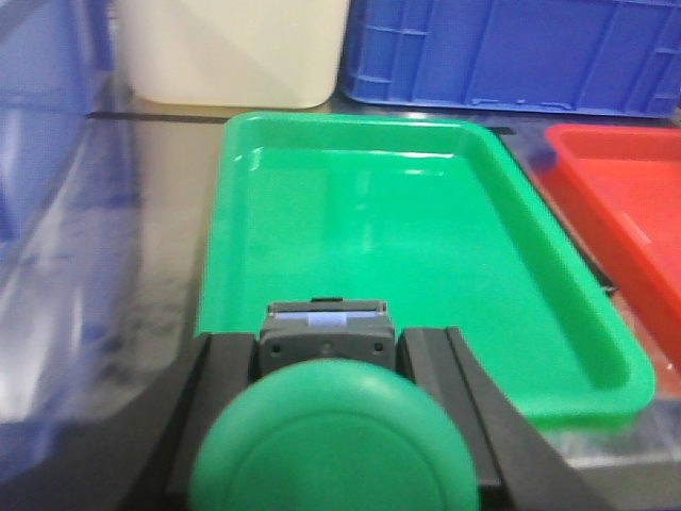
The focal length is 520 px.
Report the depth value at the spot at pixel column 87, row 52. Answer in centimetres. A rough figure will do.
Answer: 51 centimetres.
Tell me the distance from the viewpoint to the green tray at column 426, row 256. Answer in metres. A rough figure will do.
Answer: 0.41 metres.
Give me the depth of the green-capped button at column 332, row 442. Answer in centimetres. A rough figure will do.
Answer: 7 centimetres.
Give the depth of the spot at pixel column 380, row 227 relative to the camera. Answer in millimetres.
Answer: 434 millimetres.
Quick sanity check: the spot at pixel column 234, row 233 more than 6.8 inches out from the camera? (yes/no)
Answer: Yes.
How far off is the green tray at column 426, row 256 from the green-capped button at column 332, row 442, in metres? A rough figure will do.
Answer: 0.35 metres.
